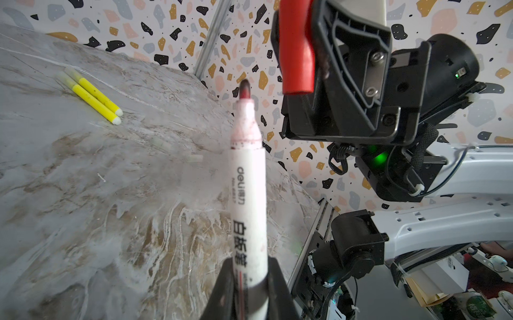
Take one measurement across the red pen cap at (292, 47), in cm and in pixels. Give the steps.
Real span ≈ 1.5 cm
Edges: (279, 47), (312, 47)
Apparent span = 312 − 279 = 33 px
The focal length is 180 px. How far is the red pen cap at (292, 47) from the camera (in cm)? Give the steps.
Depth = focal length × real span ÷ apparent span = 180 × 1.5 ÷ 33 = 8.2 cm
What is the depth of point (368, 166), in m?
0.222
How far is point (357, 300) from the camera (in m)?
0.404
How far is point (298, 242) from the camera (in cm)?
42.0
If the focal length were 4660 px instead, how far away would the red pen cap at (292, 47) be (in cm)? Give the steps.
Depth = focal length × real span ÷ apparent span = 4660 × 1.5 ÷ 33 = 211.8 cm
